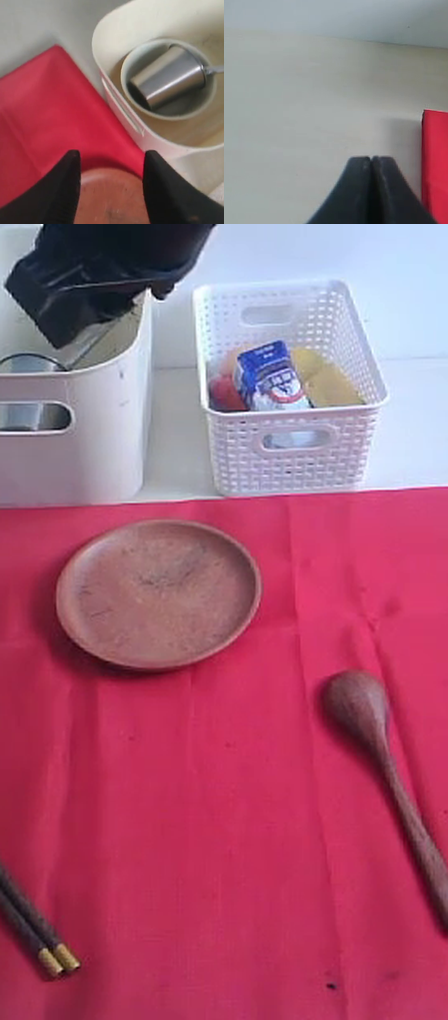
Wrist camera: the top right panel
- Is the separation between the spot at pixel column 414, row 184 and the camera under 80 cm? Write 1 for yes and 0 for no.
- 1
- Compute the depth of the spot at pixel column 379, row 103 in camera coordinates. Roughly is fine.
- Around 0.52 m
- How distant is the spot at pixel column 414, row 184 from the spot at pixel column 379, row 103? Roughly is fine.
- Around 0.16 m
